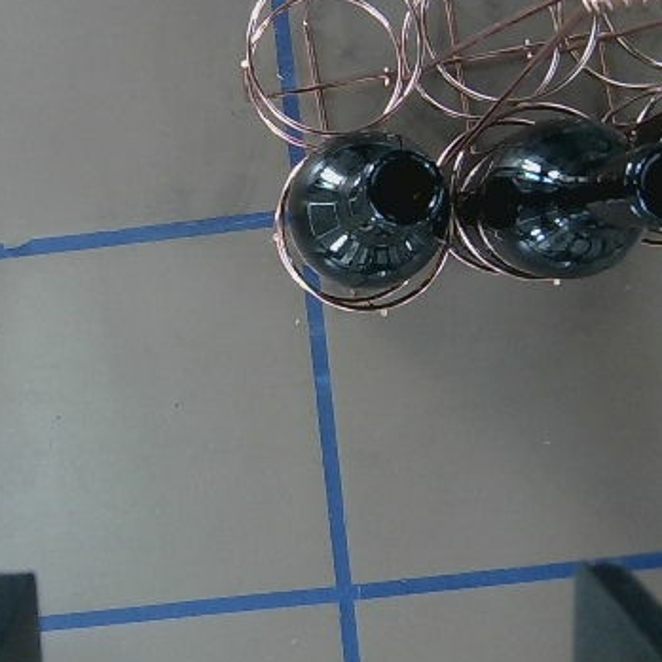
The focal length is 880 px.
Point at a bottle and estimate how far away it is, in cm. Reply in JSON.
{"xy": [368, 203], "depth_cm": 29.6}
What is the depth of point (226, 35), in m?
0.546
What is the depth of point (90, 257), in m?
0.552
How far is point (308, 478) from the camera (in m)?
0.552
